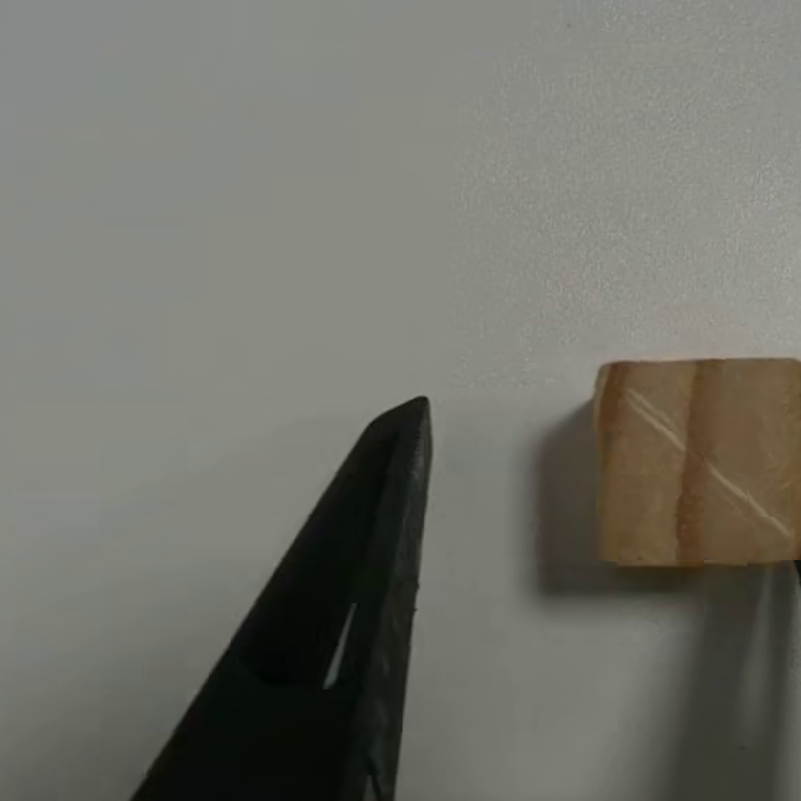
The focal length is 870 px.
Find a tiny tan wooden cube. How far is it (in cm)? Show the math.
Location: (702, 419)
Endpoints: (700, 360), (706, 563)
Size in the image = √((706 - 700)² + (563 - 360)²) = 203 px
Actual size ≈ 2.4 cm
Distance = focal length × actual size / size in the image = 870 × 2.4 / 203 = 10.3 cm
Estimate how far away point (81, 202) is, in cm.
13.8
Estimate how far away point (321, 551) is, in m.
0.100
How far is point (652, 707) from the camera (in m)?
0.126
